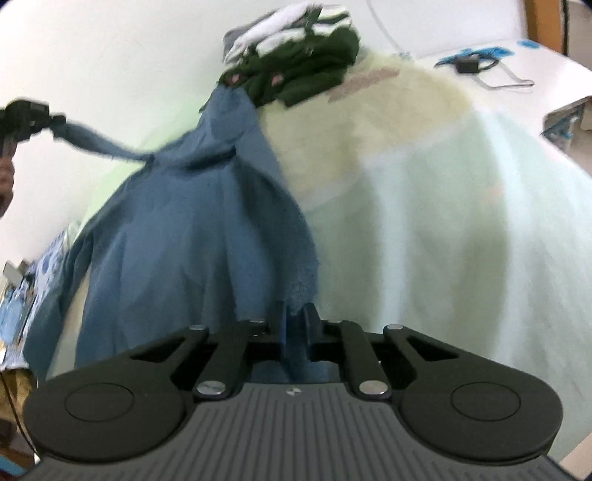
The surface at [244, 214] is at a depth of 20.4 cm.
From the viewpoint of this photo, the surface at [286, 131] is 33.0 cm away.
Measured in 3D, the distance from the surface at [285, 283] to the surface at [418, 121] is 21.8 cm.
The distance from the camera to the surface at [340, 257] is 19.0 cm.
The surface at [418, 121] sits 24.6 cm from the camera.
